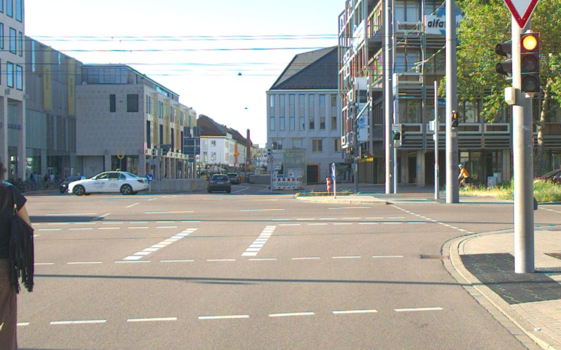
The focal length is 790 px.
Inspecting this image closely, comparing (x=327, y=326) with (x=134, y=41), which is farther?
(x=134, y=41)

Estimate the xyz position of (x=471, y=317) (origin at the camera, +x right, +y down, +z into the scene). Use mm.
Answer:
(1953, 1390, 7968)

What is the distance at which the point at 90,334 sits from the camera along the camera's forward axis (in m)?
7.37

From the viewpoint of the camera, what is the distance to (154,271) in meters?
11.6

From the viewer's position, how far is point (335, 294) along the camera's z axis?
932cm

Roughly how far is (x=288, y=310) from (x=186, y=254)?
544cm

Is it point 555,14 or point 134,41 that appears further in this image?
point 555,14

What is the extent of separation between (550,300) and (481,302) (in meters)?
0.77

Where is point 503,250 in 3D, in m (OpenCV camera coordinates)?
(3.98, 1.29, 13.82)

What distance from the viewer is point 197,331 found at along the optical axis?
7.51 metres

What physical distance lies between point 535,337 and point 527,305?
150 cm

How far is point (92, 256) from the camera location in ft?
44.9

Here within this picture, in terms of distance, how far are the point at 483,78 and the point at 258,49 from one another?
26035 mm

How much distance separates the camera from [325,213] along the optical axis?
80.9 ft

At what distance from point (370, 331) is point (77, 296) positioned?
12.0 ft

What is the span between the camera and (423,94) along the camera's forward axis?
64958 millimetres

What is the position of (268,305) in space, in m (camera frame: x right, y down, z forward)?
(-0.13, 1.36, 8.72)

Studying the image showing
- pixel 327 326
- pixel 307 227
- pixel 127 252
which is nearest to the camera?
pixel 327 326

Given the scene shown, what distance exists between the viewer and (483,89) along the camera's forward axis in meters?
65.4

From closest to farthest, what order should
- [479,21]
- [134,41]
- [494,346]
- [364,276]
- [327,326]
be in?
[494,346]
[327,326]
[364,276]
[134,41]
[479,21]

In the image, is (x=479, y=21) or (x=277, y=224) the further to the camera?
(x=479, y=21)

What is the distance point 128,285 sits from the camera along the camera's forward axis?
1029cm

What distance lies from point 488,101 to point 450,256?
50.1 metres
